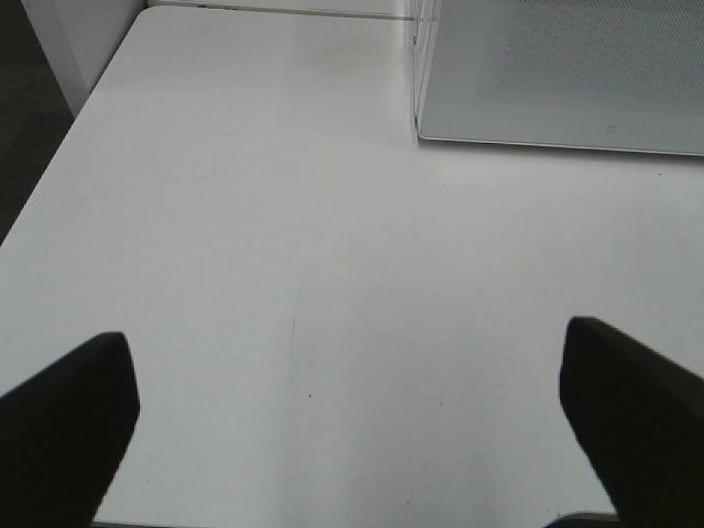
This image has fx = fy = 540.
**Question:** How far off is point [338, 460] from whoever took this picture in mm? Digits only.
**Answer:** 347

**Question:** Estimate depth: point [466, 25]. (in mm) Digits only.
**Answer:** 429

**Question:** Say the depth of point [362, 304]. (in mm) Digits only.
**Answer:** 422

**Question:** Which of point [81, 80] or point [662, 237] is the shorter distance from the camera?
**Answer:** point [662, 237]

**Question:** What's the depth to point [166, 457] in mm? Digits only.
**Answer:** 347

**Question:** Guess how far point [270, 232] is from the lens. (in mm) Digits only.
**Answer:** 466

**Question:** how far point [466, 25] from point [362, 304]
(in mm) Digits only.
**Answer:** 233

